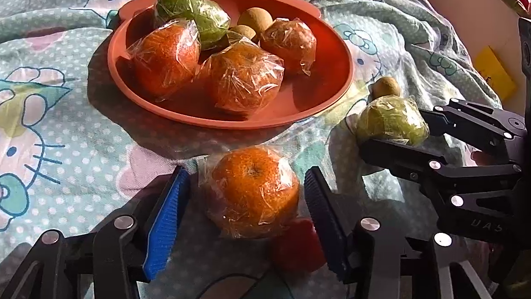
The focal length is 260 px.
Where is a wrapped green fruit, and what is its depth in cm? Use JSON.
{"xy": [392, 119], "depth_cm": 14.2}
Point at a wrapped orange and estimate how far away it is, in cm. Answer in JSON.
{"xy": [254, 191], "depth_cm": 9.3}
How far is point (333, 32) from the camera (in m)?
0.182
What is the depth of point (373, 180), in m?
0.143
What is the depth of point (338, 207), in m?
0.082
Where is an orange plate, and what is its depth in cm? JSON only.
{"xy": [335, 51], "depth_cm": 17.5}
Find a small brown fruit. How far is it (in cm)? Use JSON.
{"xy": [385, 85], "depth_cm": 17.7}
